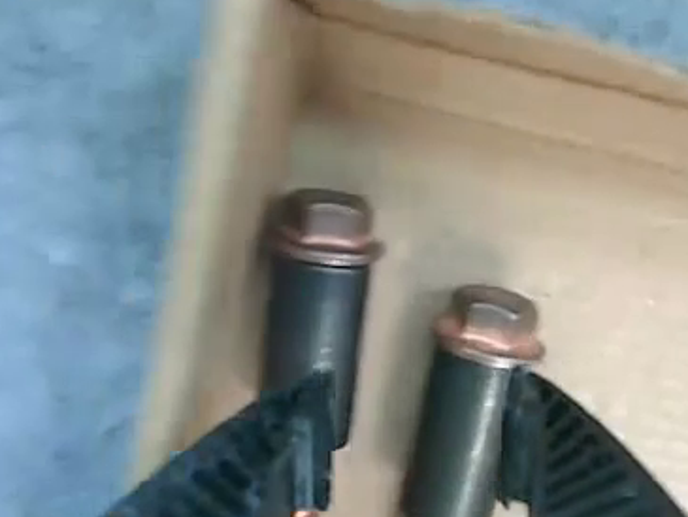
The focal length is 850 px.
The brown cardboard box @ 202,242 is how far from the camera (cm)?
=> About 10.8 cm.
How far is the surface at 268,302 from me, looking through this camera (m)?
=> About 0.147 m.
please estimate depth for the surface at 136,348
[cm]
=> About 16.7 cm.
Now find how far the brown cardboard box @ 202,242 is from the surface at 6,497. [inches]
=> About 3.8 in.
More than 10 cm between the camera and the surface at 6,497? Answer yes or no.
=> Yes.
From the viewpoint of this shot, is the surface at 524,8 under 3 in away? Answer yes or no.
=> No.
